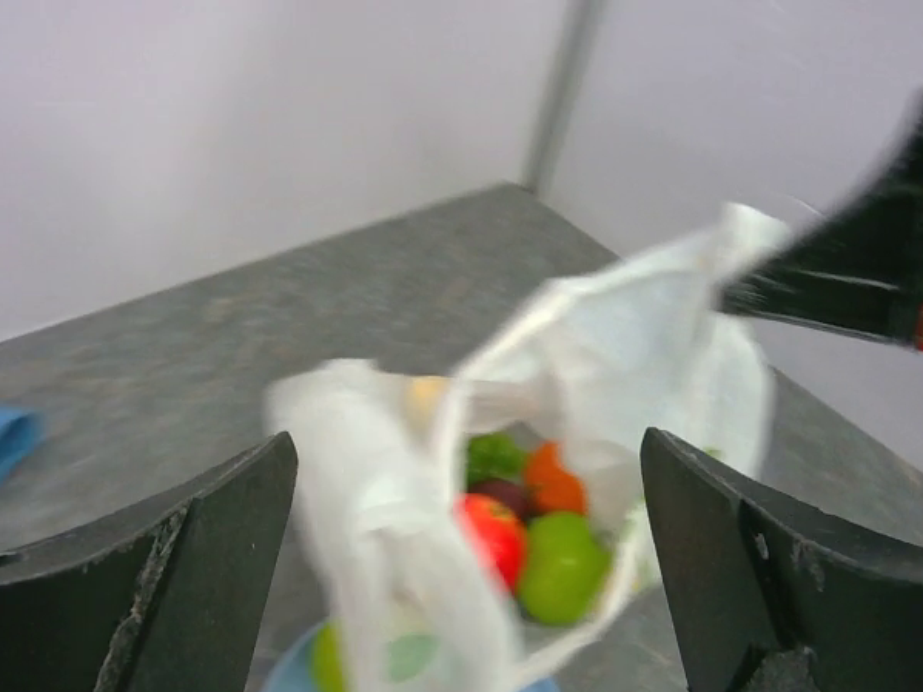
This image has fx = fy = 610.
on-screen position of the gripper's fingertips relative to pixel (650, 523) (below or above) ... Above
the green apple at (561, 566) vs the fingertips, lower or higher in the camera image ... Lower
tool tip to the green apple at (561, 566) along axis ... 8 cm
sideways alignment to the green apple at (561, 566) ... Right 6 cm
